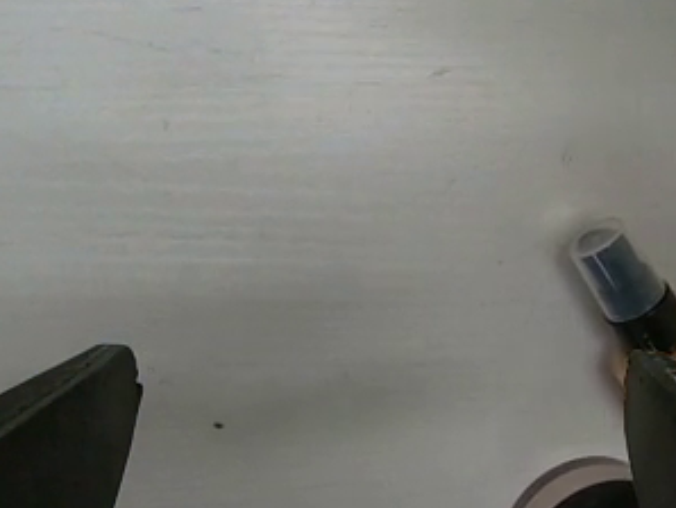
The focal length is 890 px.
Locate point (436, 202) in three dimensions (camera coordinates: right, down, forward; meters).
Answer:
(0.031, -0.016, 0.274)

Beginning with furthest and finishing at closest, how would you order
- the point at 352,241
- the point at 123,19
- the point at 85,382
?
the point at 352,241
the point at 123,19
the point at 85,382

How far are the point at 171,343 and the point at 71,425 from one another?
145 millimetres

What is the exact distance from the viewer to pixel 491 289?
28.4 cm

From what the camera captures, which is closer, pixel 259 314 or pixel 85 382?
pixel 85 382

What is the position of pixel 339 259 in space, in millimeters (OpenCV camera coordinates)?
(1, 2, 273)

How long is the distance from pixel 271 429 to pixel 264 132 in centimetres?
9.3

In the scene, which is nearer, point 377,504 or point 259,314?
point 259,314

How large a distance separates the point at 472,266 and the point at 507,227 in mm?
16

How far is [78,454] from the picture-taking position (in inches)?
5.07

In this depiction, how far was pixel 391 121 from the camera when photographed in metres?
0.266

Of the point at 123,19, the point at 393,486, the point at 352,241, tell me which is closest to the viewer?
the point at 123,19

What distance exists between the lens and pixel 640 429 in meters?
0.135

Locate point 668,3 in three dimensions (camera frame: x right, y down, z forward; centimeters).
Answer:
(10.3, -7.8, 27.1)

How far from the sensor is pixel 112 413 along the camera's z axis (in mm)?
143

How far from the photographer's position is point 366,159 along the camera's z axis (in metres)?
0.268

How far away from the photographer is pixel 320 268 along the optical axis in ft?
0.895

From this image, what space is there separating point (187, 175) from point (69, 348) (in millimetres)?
62

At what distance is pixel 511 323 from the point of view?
28.7 centimetres

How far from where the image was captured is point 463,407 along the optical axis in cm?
29.2

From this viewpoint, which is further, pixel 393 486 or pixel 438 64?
pixel 393 486

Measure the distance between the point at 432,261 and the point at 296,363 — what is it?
0.053 metres
